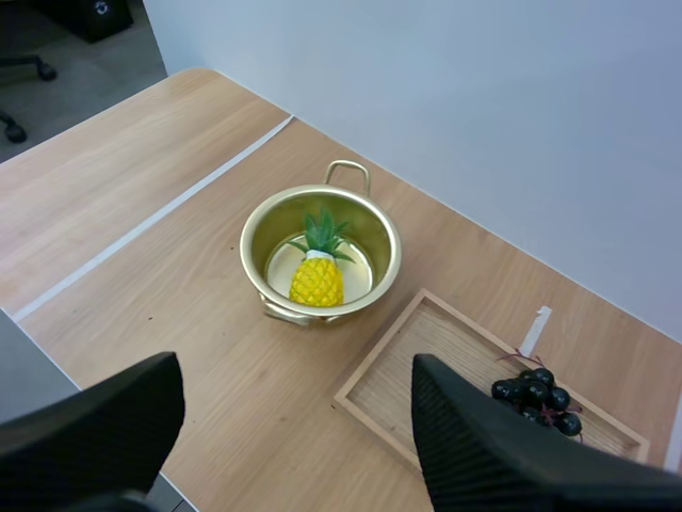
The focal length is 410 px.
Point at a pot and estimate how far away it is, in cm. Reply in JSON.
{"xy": [271, 261], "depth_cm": 48.1}
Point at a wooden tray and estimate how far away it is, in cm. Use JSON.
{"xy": [432, 328], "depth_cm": 45.2}
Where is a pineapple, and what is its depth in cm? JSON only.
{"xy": [318, 280], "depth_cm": 41.7}
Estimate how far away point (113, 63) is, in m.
1.773
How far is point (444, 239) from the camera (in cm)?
53.2
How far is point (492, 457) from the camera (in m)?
0.066
